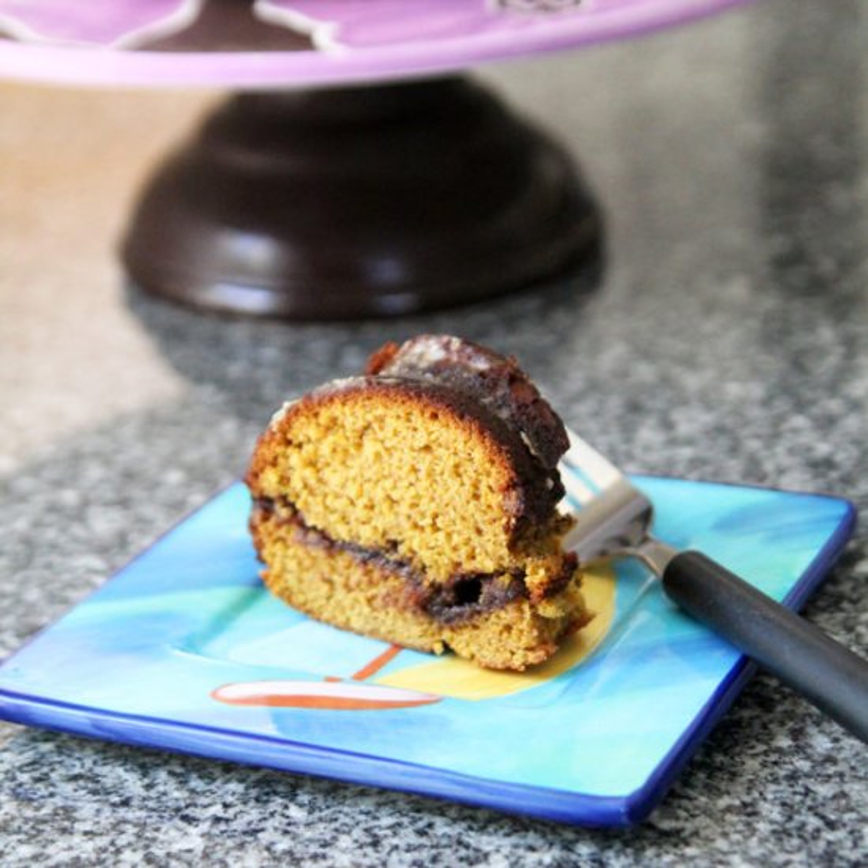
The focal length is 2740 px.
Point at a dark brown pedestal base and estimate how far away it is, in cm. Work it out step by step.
Position in the image: (360, 207)
Edges: (133, 221), (583, 188)
Apparent size = sqrt((583 - 133)^2 + (221 - 188)^2) = 451 px
True size: about 14.6 cm
Distance = focal length * true size / apparent size = 2740 * 14.6 / 451 = 88.7 cm
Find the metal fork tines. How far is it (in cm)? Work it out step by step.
Position in the image: (608, 510)
Edges: (567, 430), (658, 575)
Apparent size = sqrt((658 - 567)^2 + (575 - 430)^2) = 171 px
True size: about 4.3 cm
Distance = focal length * true size / apparent size = 2740 * 4.3 / 171 = 68.9 cm
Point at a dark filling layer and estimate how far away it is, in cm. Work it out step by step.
Position in the image: (422, 592)
Edges: (254, 504), (554, 592)
Apparent size = sqrt((554 - 254)^2 + (592 - 504)^2) = 313 px
True size: about 7.3 cm
Distance = focal length * true size / apparent size = 2740 * 7.3 / 313 = 63.9 cm
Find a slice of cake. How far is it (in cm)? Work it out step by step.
Position in the image: (423, 505)
Edges: (288, 404), (584, 622)
Apparent size = sqrt((584 - 288)^2 + (622 - 404)^2) = 368 px
True size: about 8.6 cm
Distance = focal length * true size / apparent size = 2740 * 8.6 / 368 = 64.0 cm
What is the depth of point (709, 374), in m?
0.842
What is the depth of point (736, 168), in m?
1.046
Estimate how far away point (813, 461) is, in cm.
77.3
